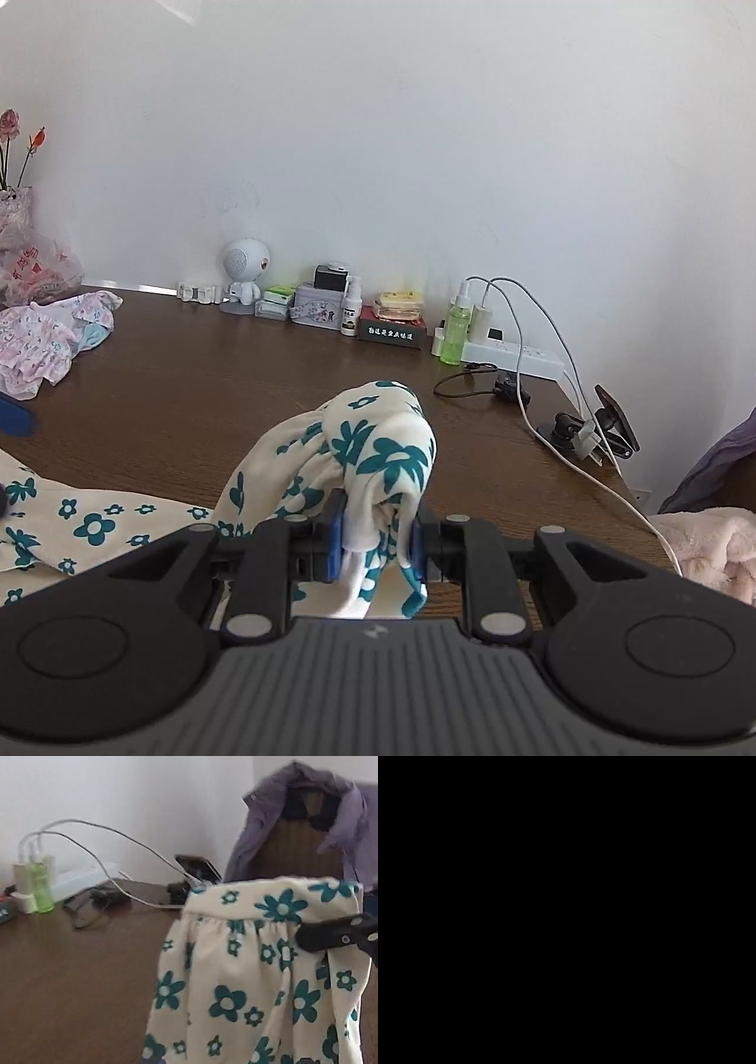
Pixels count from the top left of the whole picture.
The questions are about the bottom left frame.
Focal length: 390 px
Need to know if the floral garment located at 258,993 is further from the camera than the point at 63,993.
no
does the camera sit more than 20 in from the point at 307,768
yes
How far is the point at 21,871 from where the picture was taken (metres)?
0.656 m
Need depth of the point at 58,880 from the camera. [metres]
0.711 m
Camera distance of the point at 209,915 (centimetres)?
27.1 cm
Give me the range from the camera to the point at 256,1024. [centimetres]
23.9 cm
